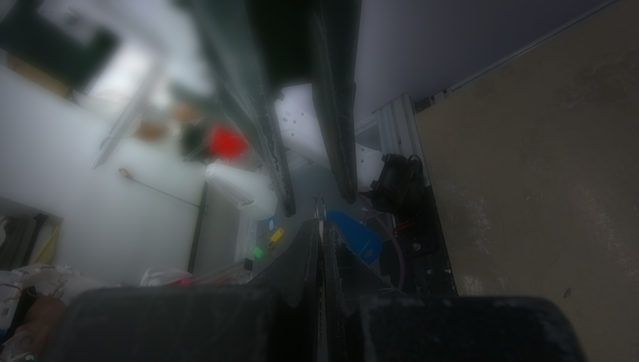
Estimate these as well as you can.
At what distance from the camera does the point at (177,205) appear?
2.89 meters
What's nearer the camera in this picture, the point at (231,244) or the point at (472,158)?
the point at (472,158)
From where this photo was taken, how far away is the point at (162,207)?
2.77 meters
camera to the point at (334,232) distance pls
0.13 meters
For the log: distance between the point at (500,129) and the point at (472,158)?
0.07 meters
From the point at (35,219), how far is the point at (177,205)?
0.96 meters
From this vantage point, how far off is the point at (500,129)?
0.61 meters
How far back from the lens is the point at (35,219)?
2.12 meters
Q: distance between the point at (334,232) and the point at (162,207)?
2.94 meters
